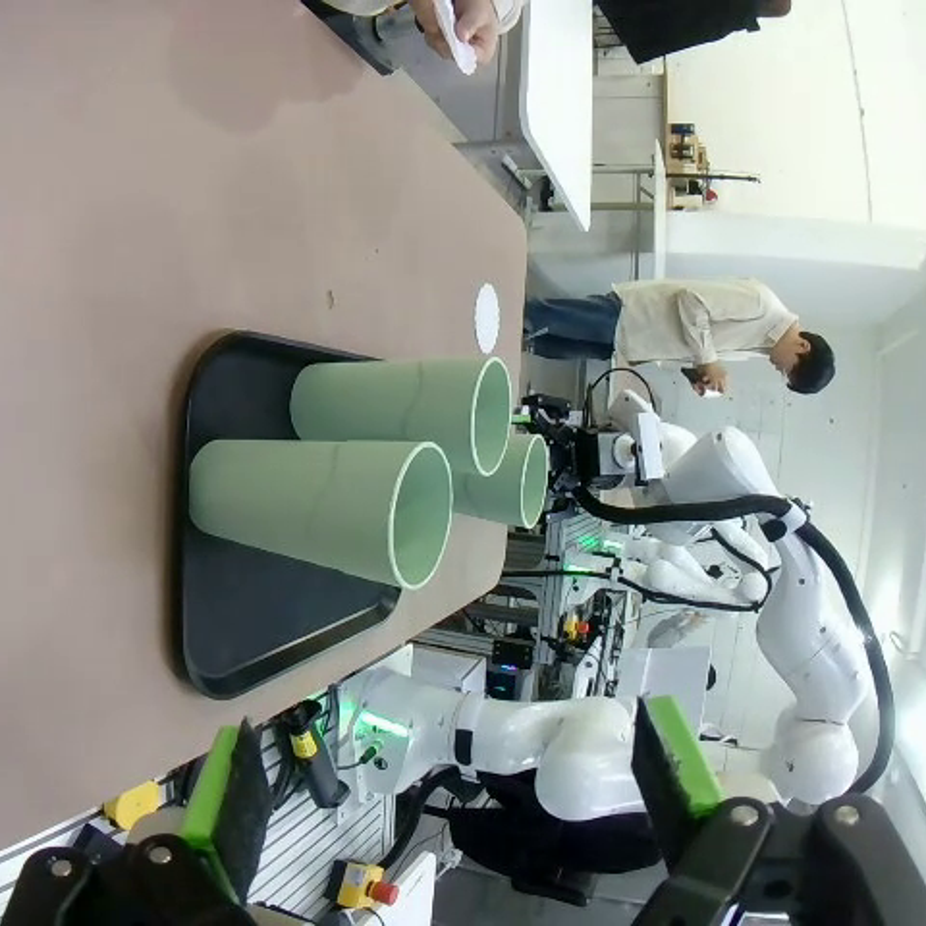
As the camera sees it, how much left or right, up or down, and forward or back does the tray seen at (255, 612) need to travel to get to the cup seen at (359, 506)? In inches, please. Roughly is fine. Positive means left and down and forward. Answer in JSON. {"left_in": -4, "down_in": -4, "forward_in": -6}
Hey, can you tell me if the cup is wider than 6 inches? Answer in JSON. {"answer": false}
